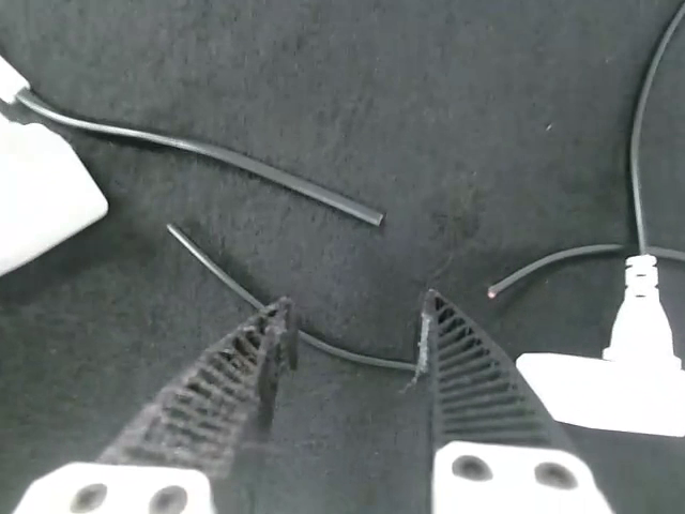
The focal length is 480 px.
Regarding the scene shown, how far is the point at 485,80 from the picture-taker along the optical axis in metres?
0.176

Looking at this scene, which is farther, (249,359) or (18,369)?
(18,369)

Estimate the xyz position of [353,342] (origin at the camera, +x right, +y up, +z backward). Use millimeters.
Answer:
(6, -32, -168)

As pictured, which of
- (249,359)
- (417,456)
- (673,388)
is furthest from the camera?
(417,456)

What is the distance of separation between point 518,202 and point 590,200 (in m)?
0.027

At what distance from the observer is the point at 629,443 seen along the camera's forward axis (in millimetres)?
175

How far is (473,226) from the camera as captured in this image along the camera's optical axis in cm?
17.3

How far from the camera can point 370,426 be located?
16.7 centimetres

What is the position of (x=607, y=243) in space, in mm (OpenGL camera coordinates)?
(99, 2, -178)

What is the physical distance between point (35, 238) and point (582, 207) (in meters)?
0.185

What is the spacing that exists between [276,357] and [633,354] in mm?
118

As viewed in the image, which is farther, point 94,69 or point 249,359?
point 94,69

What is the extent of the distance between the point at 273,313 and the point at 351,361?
0.055 meters

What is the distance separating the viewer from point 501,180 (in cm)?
17.5

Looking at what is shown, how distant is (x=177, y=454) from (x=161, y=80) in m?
0.128

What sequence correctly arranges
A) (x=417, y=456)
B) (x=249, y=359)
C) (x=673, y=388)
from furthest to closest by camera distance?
(x=417, y=456), (x=673, y=388), (x=249, y=359)

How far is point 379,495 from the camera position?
0.166 meters

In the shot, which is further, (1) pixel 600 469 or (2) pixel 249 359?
(1) pixel 600 469

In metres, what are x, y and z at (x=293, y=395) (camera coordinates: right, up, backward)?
(-0.014, -0.049, -0.165)

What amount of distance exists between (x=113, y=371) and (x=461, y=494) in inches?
5.00

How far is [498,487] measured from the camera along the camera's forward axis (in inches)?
2.87

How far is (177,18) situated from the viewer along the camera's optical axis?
16.6 centimetres

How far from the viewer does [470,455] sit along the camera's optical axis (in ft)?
0.258
